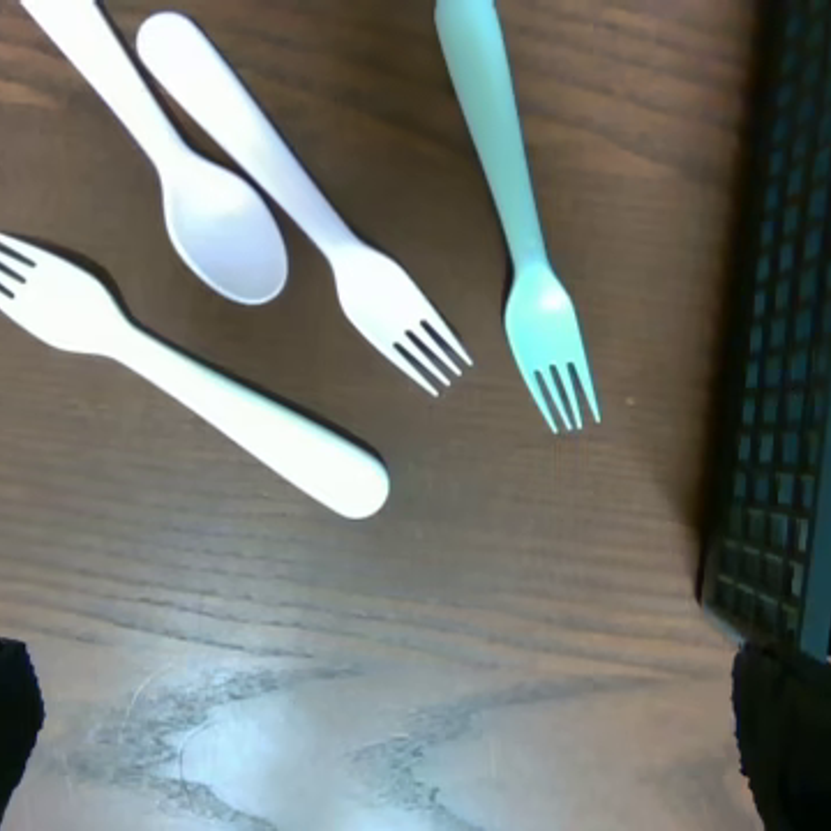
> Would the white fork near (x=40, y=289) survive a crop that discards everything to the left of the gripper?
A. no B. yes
A
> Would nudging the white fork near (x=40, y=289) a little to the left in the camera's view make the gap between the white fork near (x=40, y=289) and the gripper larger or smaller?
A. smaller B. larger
B
